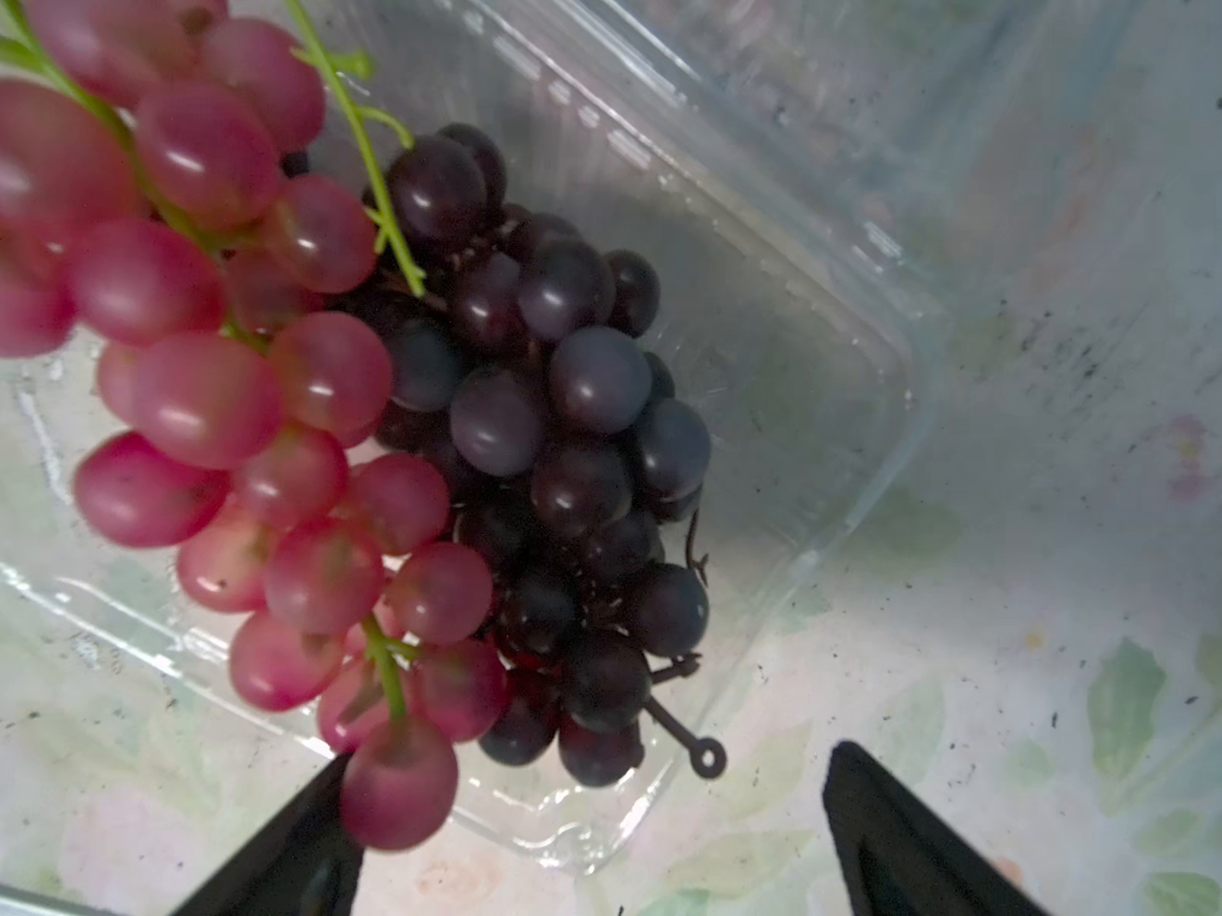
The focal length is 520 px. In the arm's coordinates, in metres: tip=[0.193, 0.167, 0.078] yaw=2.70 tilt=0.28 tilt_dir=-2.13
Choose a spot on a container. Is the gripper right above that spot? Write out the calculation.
Container: at (697, 187)
Going straight down, the gripper lands at: (583, 732)
Gap right in the picture ~ 0.033 m
Gap up in the picture ~ 0.113 m
Picture right, in the arm's axes = (cos(yaw), sin(yaw)) = (cos(2.70), sin(2.70)) = (-0.904, 0.427)
Picture up, in the arm's axes = (-sin(yaw), cos(yaw)) = (-0.427, -0.904)
Move = gap right * picture right + gap up * picture up = 0.033 * (-0.904, 0.427) + 0.113 * (-0.427, -0.904) = (-0.078, -0.088) m
New position = tip + move = (0.193, 0.167) + (-0.078, -0.088) = (0.115, 0.079) m
Distance to move = sqrt((-0.078)**2 + (-0.088)**2) = 0.118 m
Lined up (within 0.02 m)? 0.118 >= 0.02, so no
